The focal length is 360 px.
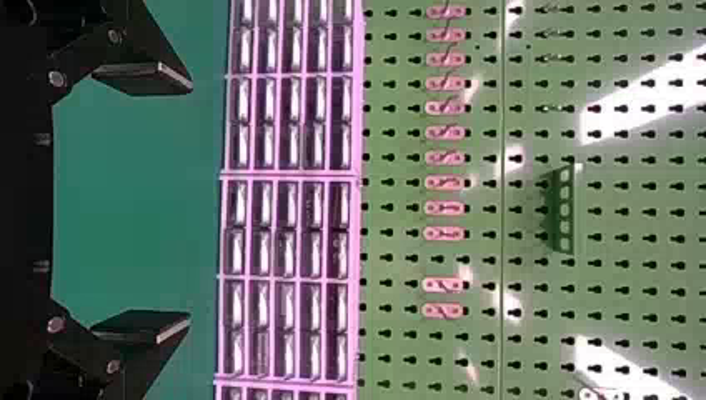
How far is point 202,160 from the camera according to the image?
1.770 feet

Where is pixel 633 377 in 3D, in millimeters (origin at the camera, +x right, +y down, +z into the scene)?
(521, 326, 665)

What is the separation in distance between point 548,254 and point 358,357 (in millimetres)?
422

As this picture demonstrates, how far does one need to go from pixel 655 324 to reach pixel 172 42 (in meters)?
0.93

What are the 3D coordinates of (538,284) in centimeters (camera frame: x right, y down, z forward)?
(35.3, 15.5, 68.7)

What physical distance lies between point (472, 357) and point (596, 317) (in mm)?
255

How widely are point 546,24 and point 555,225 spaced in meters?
0.40

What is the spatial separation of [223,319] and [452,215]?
0.45 meters

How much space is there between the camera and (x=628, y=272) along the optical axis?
2.215 feet

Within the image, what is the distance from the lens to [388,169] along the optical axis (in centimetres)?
72.3

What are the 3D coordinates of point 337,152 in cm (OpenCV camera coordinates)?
(-2.8, -8.2, 58.3)

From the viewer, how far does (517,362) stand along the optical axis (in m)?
0.69

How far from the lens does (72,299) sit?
33.7 cm

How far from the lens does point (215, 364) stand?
1.914ft

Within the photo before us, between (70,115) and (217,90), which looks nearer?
(70,115)

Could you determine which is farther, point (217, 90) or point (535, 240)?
point (535, 240)

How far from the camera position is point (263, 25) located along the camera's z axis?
59.3 centimetres

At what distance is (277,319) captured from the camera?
57.9 centimetres

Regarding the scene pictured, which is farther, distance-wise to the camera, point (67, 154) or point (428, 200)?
point (428, 200)

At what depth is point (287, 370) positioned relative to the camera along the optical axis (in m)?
0.58

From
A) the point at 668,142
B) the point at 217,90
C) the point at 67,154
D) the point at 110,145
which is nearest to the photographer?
the point at 67,154

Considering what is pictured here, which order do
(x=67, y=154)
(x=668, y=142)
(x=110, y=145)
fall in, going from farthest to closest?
(x=668, y=142) → (x=110, y=145) → (x=67, y=154)

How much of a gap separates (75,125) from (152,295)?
0.22 metres
